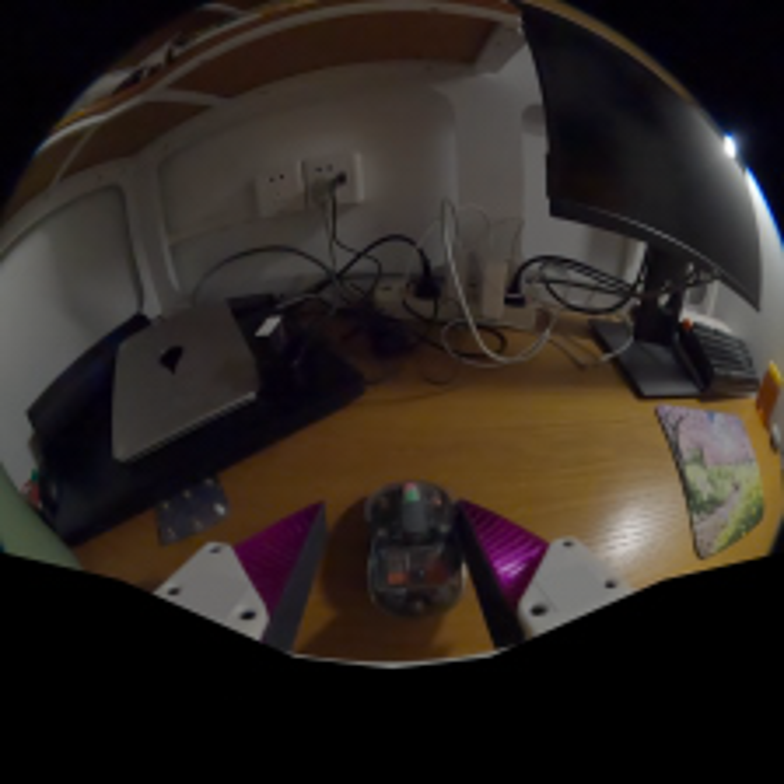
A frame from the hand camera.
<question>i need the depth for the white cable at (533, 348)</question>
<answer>Looks like 369mm.</answer>
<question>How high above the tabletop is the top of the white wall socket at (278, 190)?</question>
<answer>Its top is 246mm up.</answer>
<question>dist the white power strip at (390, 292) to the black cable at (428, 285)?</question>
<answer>It's about 59mm.</answer>
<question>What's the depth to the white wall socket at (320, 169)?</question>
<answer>Roughly 365mm.</answer>
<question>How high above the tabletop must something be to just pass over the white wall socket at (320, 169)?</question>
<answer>It reaches 251mm.</answer>
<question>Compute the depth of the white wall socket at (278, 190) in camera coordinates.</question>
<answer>I'd say 385mm.</answer>
